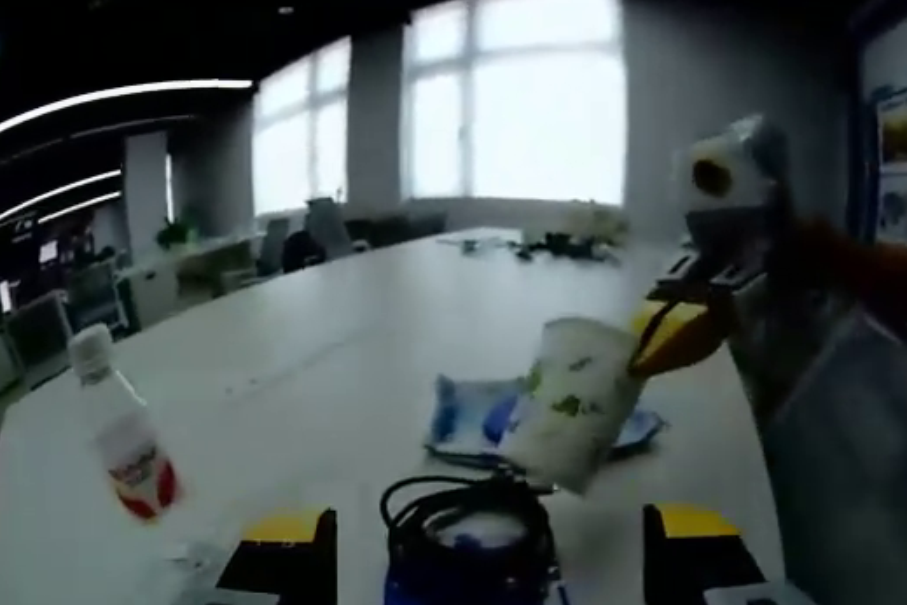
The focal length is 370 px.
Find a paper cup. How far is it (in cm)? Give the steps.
Location: (579, 396)
Edges: (545, 482), (605, 326)
Apparent span = √((605 − 545)² + (482 − 326)²) = 167 px
True span ≈ 8.2 cm
Depth = focal length × true span / apparent span = 370 × 8.2 / 167 = 18.2 cm
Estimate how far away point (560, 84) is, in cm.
197.7
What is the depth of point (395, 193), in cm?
282.8
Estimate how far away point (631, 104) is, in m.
1.814
